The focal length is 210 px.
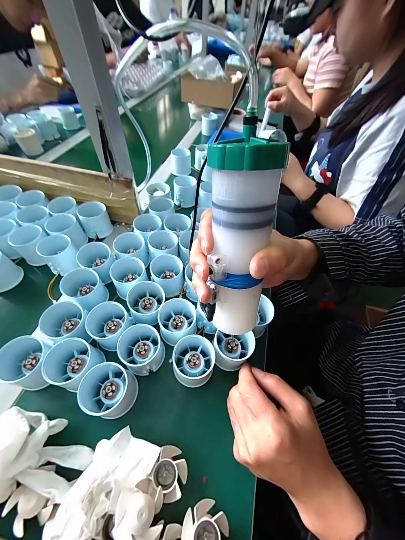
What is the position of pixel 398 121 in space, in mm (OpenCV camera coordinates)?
(347, -264, 368)

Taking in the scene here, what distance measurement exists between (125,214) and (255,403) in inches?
15.50

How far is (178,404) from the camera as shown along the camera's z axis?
10.63 inches

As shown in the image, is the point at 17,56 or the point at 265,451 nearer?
the point at 265,451

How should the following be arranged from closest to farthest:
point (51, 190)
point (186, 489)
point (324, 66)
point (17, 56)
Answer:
point (186, 489) → point (51, 190) → point (17, 56) → point (324, 66)

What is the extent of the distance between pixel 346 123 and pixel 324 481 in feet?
2.02

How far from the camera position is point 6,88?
32.93 inches

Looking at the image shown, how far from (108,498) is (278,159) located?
318 mm

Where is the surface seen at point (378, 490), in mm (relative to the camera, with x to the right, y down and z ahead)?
(252, 316, 298)

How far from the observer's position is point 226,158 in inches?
5.50

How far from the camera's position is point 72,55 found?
253 mm

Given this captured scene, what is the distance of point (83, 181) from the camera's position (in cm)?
39.6

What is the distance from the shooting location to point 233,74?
807 millimetres

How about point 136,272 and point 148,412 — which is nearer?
point 148,412

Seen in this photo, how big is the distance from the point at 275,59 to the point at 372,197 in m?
1.86

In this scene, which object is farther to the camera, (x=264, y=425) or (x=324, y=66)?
(x=324, y=66)

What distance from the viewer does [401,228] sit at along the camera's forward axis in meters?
0.31

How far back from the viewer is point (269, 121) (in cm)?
83.5

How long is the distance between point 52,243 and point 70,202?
103 mm

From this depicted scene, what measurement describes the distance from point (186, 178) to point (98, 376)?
16.81 inches

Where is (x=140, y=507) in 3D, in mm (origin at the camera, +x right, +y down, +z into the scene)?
(-56, 214, 189)

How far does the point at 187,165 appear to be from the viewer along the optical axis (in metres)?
0.58

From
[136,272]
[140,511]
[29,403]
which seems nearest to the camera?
[140,511]
